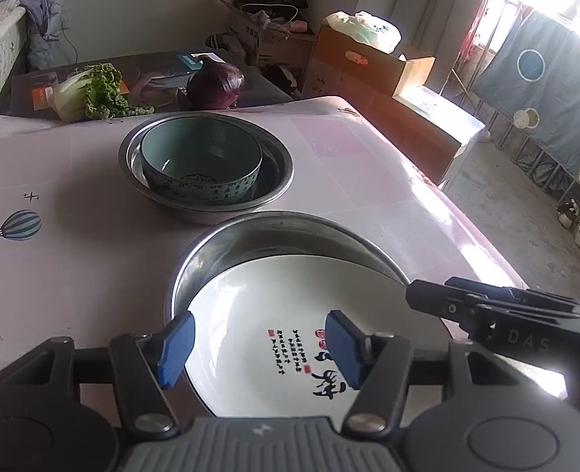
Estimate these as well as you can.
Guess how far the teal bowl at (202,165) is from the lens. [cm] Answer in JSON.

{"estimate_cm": 35.6}

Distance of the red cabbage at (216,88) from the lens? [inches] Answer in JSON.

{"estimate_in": 21.4}

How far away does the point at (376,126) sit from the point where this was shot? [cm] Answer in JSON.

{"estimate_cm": 104.9}

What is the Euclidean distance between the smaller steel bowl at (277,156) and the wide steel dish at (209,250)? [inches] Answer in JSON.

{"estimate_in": 5.6}

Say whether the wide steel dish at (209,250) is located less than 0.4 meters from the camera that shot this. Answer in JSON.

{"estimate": true}

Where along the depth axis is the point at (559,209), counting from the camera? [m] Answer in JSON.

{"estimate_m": 1.784}

